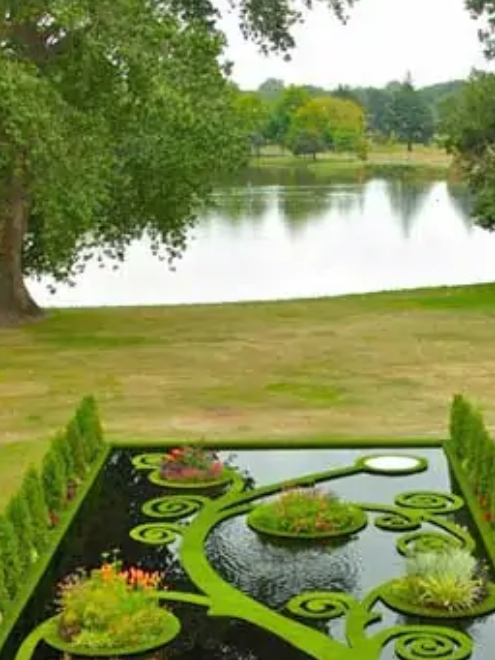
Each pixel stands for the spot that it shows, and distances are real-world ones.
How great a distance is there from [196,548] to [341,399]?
947 cm

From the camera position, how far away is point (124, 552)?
15168mm

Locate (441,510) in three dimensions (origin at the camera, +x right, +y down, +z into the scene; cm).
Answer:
(268, 248, 1664)

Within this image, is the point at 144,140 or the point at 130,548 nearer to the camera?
the point at 130,548

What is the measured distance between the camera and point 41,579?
46.7ft

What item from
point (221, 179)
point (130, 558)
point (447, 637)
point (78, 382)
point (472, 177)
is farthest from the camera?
point (472, 177)

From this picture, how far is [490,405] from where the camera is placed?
932 inches

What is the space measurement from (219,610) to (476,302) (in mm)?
26526

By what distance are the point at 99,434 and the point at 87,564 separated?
516cm

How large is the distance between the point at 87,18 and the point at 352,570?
16.4 m

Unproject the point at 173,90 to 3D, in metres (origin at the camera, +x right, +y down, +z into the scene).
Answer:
(-1.65, -5.30, 27.53)

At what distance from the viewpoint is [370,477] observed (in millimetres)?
18474

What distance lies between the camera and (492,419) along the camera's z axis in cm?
2255

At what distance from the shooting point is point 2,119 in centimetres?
2783

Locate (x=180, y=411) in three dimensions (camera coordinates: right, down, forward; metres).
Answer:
(-1.27, 1.55, 23.24)

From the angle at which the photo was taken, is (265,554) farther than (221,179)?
No

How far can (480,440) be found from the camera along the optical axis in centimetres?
1740

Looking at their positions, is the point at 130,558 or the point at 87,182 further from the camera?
the point at 87,182

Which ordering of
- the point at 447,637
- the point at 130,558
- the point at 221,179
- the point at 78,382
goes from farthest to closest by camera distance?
the point at 221,179
the point at 78,382
the point at 130,558
the point at 447,637

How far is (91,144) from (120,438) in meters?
8.93

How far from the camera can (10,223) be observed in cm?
3218

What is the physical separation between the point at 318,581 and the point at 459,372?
13.5 metres

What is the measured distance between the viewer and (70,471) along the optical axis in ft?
58.6
